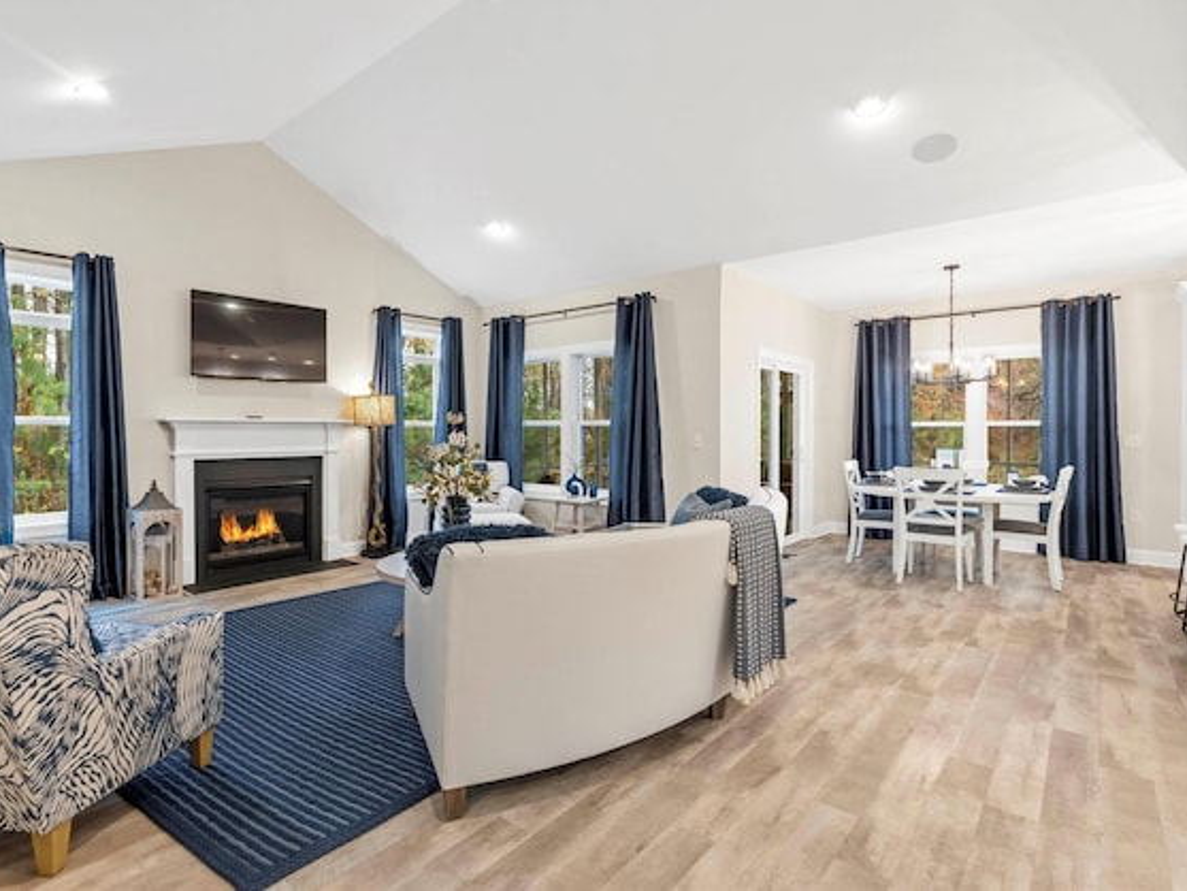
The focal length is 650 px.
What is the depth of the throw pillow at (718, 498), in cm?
303.3
